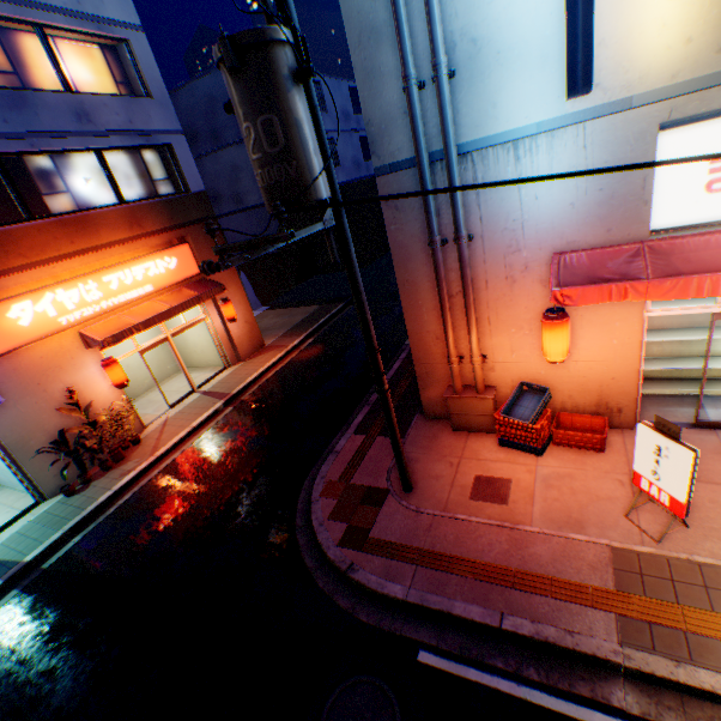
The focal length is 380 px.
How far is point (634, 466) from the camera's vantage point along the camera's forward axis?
5807 mm

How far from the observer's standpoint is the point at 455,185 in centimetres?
658

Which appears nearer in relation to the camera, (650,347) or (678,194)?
(678,194)

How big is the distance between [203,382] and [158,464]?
462 cm

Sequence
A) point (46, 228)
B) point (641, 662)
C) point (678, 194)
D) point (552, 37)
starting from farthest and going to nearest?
point (46, 228) → point (678, 194) → point (552, 37) → point (641, 662)

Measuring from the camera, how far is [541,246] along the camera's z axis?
6787mm

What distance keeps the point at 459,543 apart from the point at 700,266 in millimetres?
5543

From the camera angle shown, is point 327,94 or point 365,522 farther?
point 327,94

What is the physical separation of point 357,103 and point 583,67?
2908 centimetres

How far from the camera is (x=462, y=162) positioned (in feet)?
22.0

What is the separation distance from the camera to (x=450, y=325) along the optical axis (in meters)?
7.88

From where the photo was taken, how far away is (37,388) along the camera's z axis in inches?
412

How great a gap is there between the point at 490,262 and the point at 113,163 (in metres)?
12.7

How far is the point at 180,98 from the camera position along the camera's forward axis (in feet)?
64.1

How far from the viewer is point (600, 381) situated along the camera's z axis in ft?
24.5

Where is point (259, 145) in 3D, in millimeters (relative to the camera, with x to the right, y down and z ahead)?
(-1081, -2300, 4189)

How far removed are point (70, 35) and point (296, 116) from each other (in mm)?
12826

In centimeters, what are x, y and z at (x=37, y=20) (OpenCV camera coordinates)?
(-858, -901, 1054)

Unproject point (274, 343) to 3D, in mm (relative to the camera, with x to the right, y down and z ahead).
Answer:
(-3965, -772, 17940)

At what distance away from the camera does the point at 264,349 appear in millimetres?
17548

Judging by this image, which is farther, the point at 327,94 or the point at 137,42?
the point at 327,94

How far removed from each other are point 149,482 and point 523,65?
12.3 metres

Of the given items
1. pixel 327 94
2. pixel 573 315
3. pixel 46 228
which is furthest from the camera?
pixel 327 94
